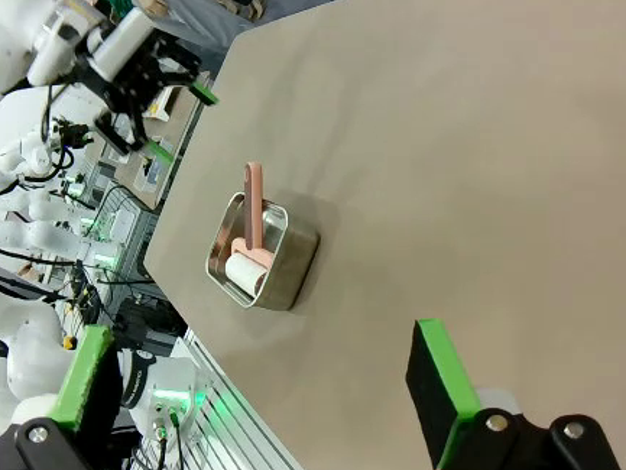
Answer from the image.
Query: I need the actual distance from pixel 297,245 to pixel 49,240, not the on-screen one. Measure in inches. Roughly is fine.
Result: ~67 inches
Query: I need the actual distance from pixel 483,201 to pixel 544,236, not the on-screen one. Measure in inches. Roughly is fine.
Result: ~3 inches
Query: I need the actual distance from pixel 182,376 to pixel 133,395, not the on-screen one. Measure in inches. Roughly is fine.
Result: ~5 inches
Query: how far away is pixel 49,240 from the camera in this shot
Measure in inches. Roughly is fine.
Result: ~76 inches
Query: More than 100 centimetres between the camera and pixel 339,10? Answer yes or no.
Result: no
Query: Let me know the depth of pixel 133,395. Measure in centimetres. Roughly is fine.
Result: ~99 centimetres
